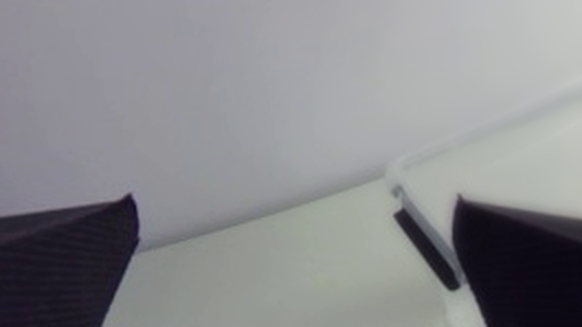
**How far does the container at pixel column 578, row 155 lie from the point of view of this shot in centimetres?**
approx. 44.8cm

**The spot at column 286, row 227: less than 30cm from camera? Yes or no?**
no

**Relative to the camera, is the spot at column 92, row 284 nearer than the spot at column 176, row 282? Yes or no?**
yes

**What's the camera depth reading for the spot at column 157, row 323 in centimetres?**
approx. 59.3cm

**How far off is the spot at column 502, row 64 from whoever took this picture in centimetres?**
approx. 69.7cm

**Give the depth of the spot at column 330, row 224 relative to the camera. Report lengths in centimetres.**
approx. 67.9cm

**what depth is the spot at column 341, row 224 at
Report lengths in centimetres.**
approx. 67.2cm

